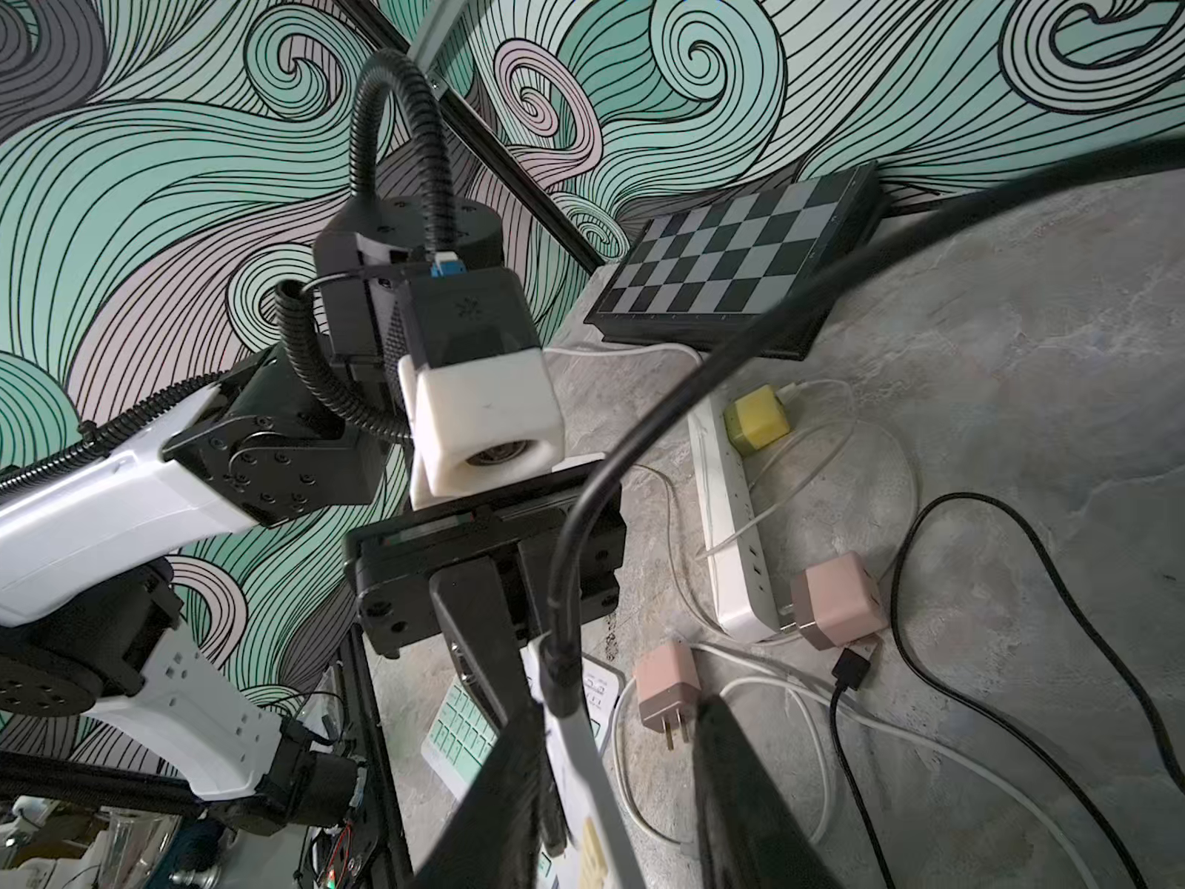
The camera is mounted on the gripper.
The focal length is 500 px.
the pink charger width estimate ... 0.05 m
distance from camera to the pink charger ... 0.29 m
